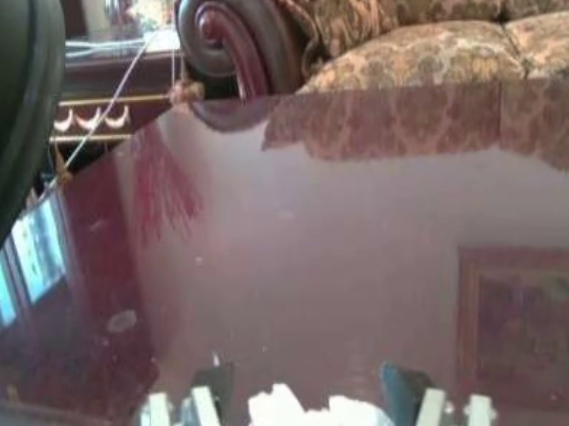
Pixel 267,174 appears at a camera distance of 52 centimetres.
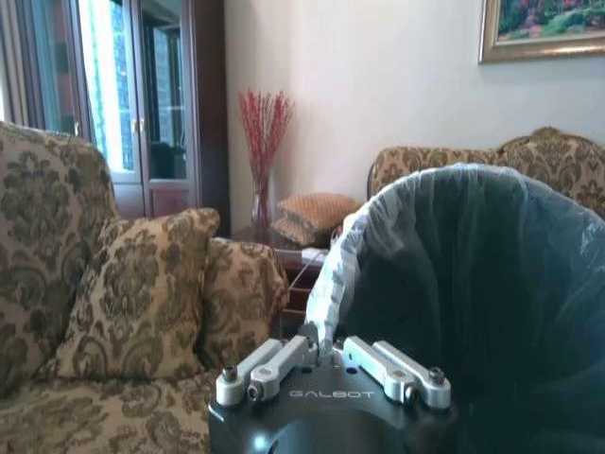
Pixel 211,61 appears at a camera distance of 219 centimetres.
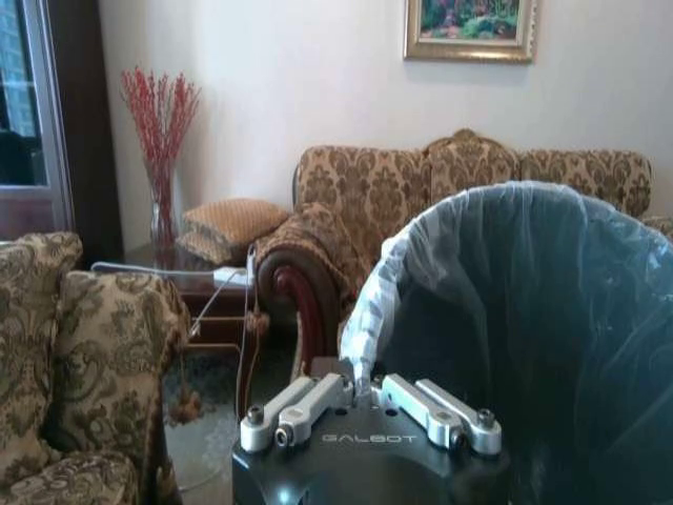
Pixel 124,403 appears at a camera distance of 78 centimetres.
